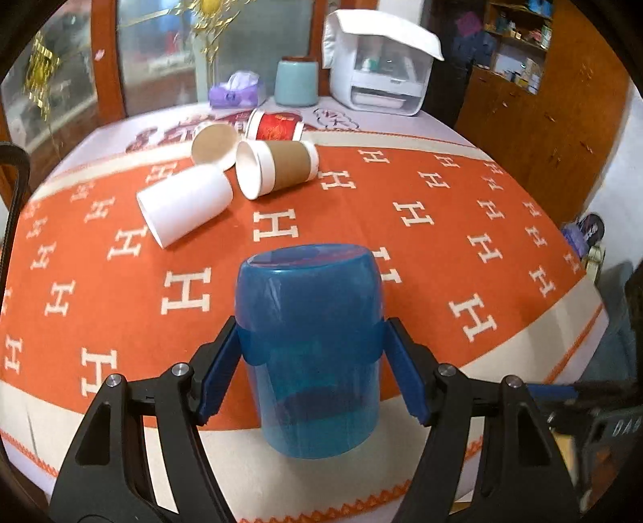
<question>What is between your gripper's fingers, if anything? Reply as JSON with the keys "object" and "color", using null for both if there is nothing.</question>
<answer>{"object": "cup", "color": "blue"}</answer>
<question>How far off is the teal canister near <296, 83> from the point at <203, 381>? [cm] Round it. Spell it out.</question>
<answer>sixty-three centimetres</answer>
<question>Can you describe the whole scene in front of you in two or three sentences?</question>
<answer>A table with an orange and cream cloth patterned with white H-like shapes fills most of the view, with a translucent blue cup between two black gripper fingers. Several paper cups sit behind it, and a tissue box, a teal canister and a white appliance stand at the far edge. Wooden-framed glass and a wooden cabinet are in the background.</answer>
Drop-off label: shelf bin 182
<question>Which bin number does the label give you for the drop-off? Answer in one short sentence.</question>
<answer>The label gives bin number 182.</answer>
<question>If you measured straight from the point at <355, 348> to the orange tablecloth near <403, 257> with a ruler, what would you get? [cm] Round it. Spell it out.</question>
<answer>seventeen centimetres</answer>
<question>If you measured from the camera, how much farther would the teal canister near <296, 83> be than the translucent blue plastic cup near <310, 346>? [cm] Round it. Spell it out.</question>
<answer>forty centimetres</answer>
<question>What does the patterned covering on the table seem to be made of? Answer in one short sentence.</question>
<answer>It seems to be made of woven fabric.</answer>
<question>How far would I have to move to get from the point at <139, 305> to the translucent blue plastic cup near <310, 346> in a straight line? [cm] Round it. Spell it out.</question>
<answer>eighteen centimetres</answer>
